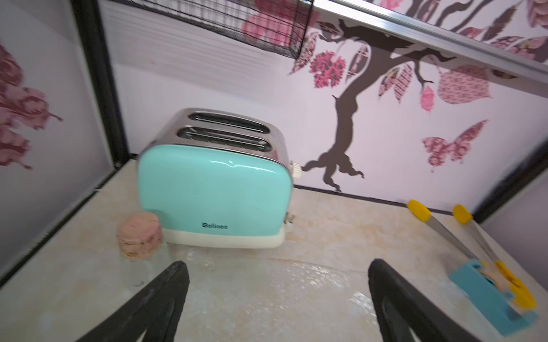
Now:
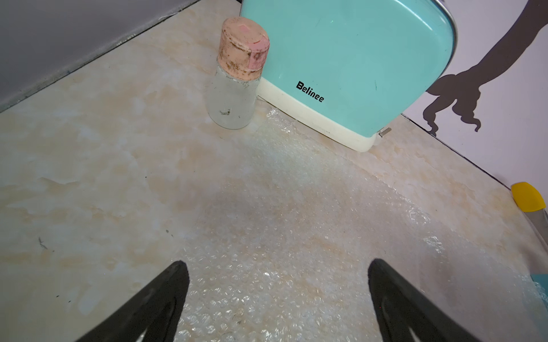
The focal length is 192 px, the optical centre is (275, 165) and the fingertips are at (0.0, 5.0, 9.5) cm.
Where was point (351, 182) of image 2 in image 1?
[276, 279]
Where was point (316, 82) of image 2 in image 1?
[216, 218]
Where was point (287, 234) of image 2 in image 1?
out of view
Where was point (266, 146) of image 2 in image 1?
[190, 287]
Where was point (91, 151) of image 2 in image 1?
out of view
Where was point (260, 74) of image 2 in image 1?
[160, 244]
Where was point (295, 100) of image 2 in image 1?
[206, 235]
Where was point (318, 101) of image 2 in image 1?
[224, 228]
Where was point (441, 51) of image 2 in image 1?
[283, 177]
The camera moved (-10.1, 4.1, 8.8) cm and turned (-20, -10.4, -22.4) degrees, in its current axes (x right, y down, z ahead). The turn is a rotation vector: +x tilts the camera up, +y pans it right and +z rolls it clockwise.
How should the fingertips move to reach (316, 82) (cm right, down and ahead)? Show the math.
In image 1: (216, 218)
Lens distortion: small
Without the rotation = (216, 218) rotated by (20, 10.4, 22.4) degrees = (251, 132)
Parallax in x = 251 − 316 = -65 px
Pixels from centre = 251 − 275 = -24 px
Depth = (focal length × move right − pixels from centre × move ahead) / parallax = (192 × (-10.1) − (-24) × 8.8) / (-65) = (-1939.2 − (-211.2)) / (-65) = -1728 / (-65) = 26.6 cm
Right of the camera ≈ 5.8 cm
Down from the camera ≈ -10.8 cm
From the fingertips = (right, down, depth) − fingertips = (5.8, -10.8, 26.6) − (0.0, 5.0, 9.5) = (5.8, -15.8, 17.1) cm
Would closing now pinch that exact spot? no
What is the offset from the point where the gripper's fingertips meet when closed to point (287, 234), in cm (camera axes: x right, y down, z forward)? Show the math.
In image 1: out of view, so can't triangulate
Estimated depth ≈ 23.1 cm
Right of the camera ≈ 1.5 cm
Down from the camera ≈ 7.8 cm
From the fingertips = (right, down, depth) − fingertips = (1.5, 7.8, 23.1) − (0.0, 5.0, 9.5) = (1.5, 2.8, 13.6) cm
Would closing now pinch that exact spot? no
